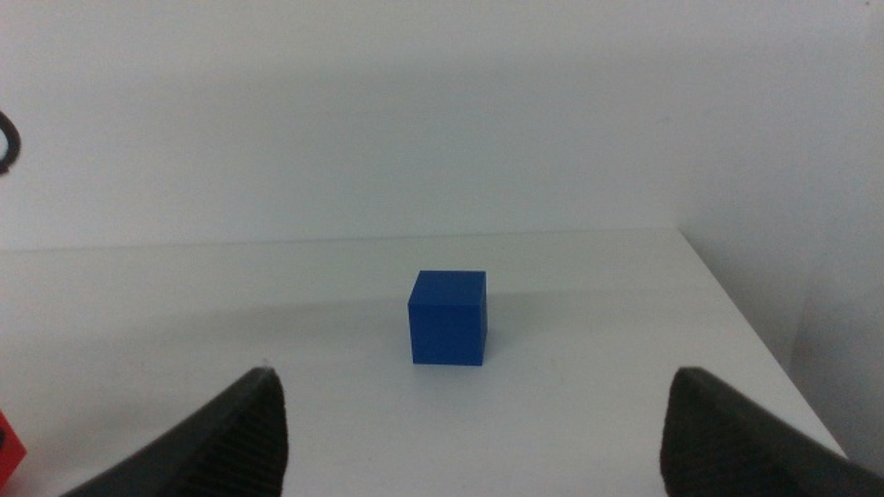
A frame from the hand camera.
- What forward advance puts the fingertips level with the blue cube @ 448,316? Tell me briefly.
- Looking down the gripper's axis, the fingertips are behind the blue cube @ 448,316 by 11.1 inches.
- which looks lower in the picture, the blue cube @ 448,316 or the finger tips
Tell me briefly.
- The finger tips are lower in the picture.
